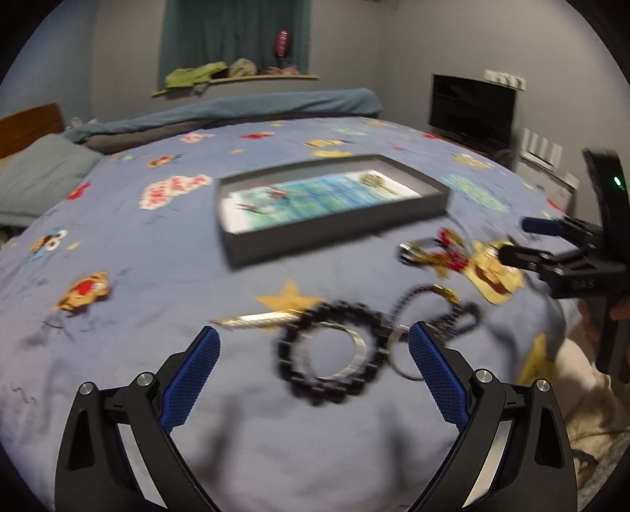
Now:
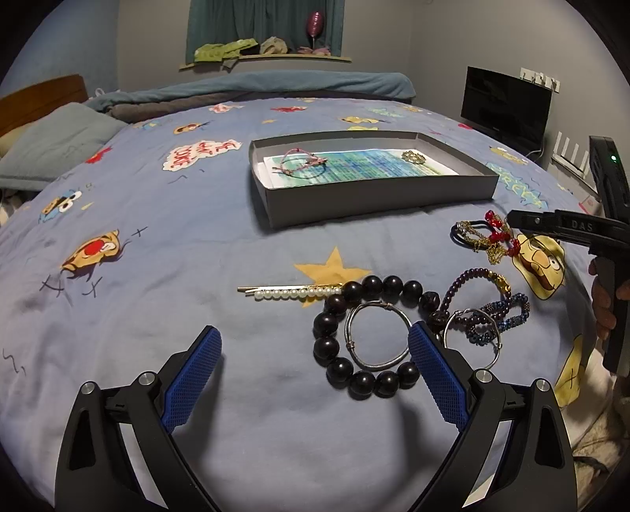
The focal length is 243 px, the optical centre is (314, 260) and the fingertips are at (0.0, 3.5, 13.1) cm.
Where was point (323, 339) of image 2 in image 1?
[282, 358]
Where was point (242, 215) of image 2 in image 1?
[212, 254]
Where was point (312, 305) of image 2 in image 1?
[274, 331]
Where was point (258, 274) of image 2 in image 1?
[227, 308]
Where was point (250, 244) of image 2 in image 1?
[219, 282]
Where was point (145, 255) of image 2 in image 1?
[132, 295]
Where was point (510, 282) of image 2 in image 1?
[459, 294]
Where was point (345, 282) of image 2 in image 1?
[299, 309]
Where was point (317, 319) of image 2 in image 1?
[278, 343]
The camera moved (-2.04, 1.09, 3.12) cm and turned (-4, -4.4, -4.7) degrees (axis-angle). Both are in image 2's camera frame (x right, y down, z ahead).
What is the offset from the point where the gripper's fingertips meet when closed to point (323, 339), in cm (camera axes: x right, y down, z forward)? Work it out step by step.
Same point in image 1: (282, 358)
Lens distortion: too large to triangulate
Estimated depth ≈ 13.1 cm
Right of the camera = (x - centre x) · depth / focal length = (323 - 314) · 13.1 / 243 = 0.5 cm
Down from the camera = (y - centre y) · depth / focal length = (339 - 260) · 13.1 / 243 = 4.3 cm
From the fingertips = (right, down, depth) - fingertips = (0.5, 4.3, 13.1) - (0.0, 3.5, 13.1) = (0.5, 0.8, 0.0) cm
If I closed now, would that point be between the fingertips? yes
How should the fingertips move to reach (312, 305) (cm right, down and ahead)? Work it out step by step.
Same point in image 1: (274, 331)
Lens distortion: too large to triangulate
Estimated depth ≈ 15.1 cm
Right of the camera = (x - centre x) · depth / focal length = (312 - 314) · 15.1 / 243 = -0.1 cm
Down from the camera = (y - centre y) · depth / focal length = (305 - 260) · 15.1 / 243 = 2.8 cm
From the fingertips = (right, down, depth) - fingertips = (-0.1, 2.8, 15.1) - (0.0, 3.5, 13.1) = (-0.1, -0.7, 2.0) cm
If I closed now, would that point be between the fingertips? no
